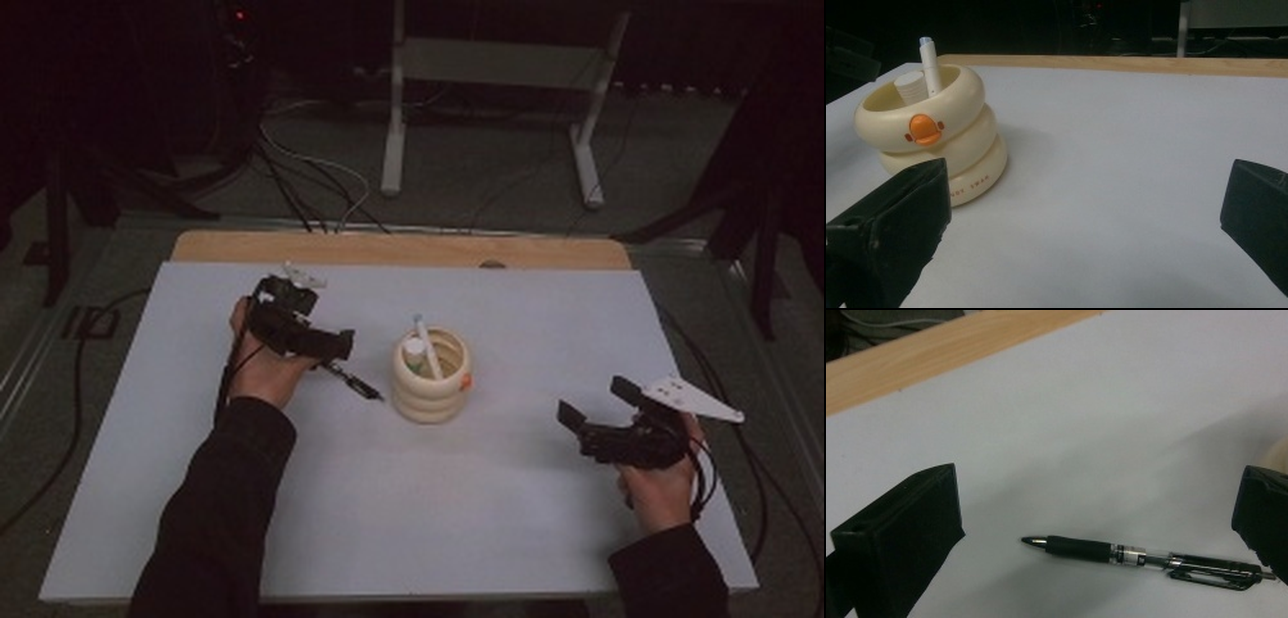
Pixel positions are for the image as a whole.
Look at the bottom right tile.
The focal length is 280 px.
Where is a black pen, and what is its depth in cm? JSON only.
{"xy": [1147, 560], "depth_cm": 16.6}
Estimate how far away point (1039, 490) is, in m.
0.19
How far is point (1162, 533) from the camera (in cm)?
17.7
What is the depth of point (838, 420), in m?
0.23
